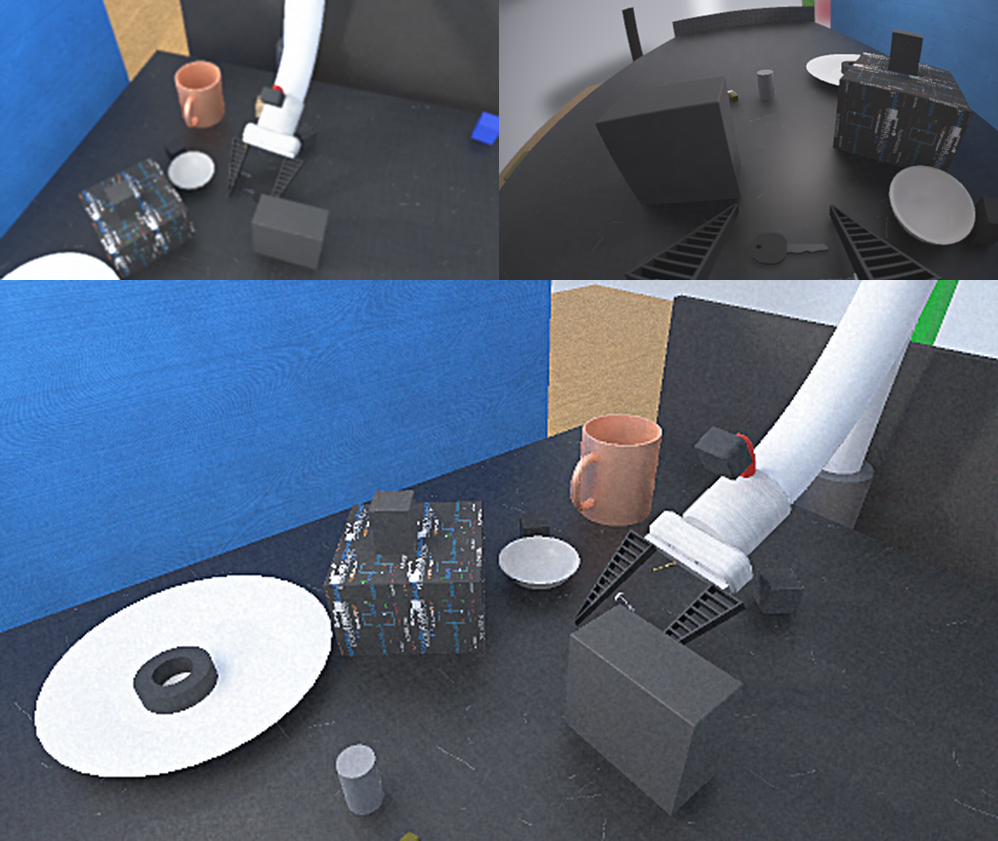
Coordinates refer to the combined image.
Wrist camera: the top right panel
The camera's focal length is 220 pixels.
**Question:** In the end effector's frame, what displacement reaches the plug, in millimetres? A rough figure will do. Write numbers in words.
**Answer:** left eighty-three millimetres, up one hundred ten millimetres, forward one hundred eighty-one millimetres

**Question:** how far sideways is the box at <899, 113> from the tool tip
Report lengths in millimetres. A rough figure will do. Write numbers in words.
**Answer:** right one hundred seven millimetres

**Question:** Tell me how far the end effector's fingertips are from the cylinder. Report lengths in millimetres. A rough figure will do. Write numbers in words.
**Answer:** two hundred nineteen millimetres

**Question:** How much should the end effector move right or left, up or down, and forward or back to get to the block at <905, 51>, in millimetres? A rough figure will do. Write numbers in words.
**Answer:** right one hundred thirty millimetres, up one hundred forty-six millimetres, forward forty-two millimetres

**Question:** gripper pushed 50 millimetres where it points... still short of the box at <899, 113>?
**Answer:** no

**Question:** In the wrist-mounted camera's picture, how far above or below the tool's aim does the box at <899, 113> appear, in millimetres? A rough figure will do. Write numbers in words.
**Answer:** up seventy-eight millimetres

